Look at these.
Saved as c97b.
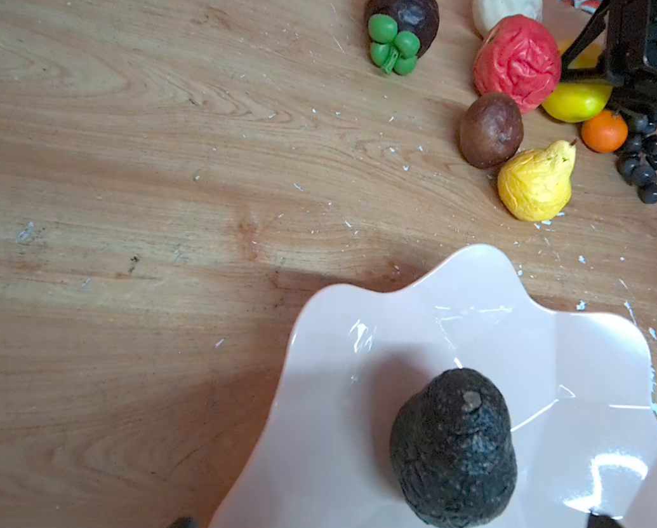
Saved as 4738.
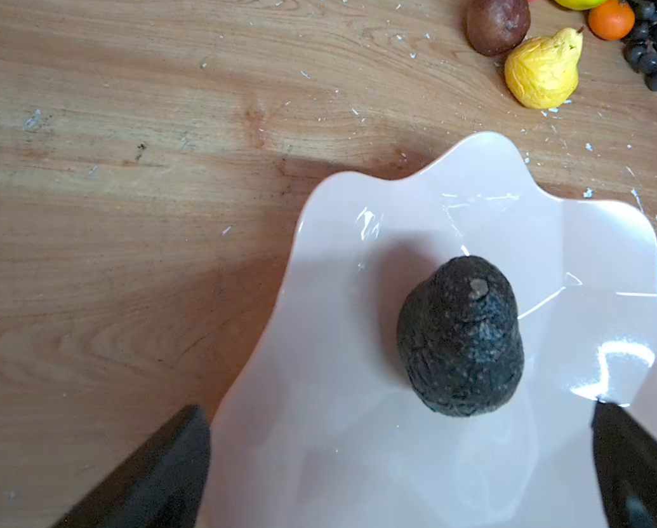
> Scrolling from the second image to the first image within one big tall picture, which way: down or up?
up
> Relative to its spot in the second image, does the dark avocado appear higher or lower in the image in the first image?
lower
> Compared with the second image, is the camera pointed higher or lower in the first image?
higher
